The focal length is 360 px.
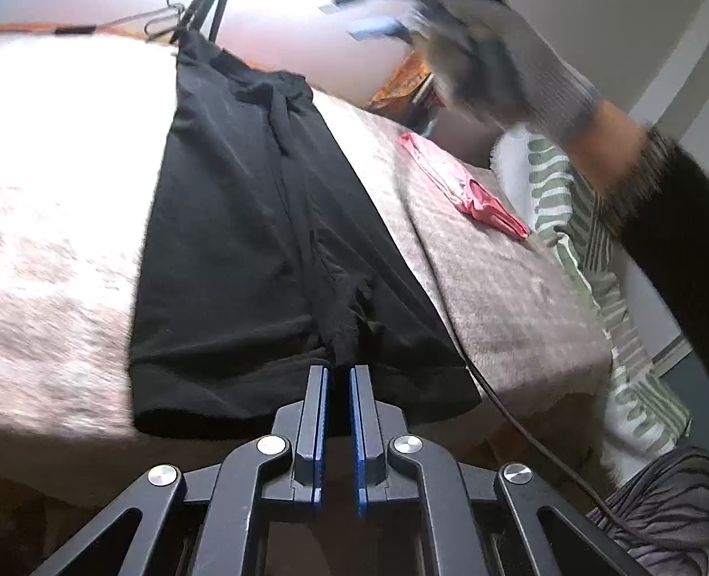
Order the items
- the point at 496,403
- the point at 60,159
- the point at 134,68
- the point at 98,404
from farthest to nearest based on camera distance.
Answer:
the point at 134,68, the point at 496,403, the point at 60,159, the point at 98,404

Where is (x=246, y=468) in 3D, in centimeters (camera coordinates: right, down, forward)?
(-2.3, 3.9, 6.6)

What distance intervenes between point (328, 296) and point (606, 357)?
21.92 inches

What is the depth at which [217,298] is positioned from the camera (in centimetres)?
15.7

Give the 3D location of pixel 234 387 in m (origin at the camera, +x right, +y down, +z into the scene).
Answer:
(-0.047, 0.040, 0.130)

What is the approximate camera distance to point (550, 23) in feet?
1.877

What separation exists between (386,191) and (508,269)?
190 mm

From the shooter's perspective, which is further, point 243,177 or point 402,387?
point 243,177

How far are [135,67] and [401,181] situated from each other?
1.166ft

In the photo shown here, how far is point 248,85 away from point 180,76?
8.1cm

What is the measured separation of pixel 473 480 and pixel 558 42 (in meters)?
0.989

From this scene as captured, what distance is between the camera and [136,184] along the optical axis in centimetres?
18.1

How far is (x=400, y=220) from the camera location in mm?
338

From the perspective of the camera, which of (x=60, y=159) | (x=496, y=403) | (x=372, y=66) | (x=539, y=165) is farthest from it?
(x=539, y=165)

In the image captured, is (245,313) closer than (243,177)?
Yes

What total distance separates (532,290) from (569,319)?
0.101m

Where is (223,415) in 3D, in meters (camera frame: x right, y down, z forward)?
(-0.048, 0.047, 0.117)

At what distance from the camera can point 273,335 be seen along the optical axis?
155 millimetres

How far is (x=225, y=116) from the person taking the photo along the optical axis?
276 mm

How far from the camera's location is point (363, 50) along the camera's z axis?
0.562 metres

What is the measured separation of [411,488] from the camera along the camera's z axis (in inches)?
2.67

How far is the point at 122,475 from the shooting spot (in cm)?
10.3

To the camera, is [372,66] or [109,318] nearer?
[109,318]
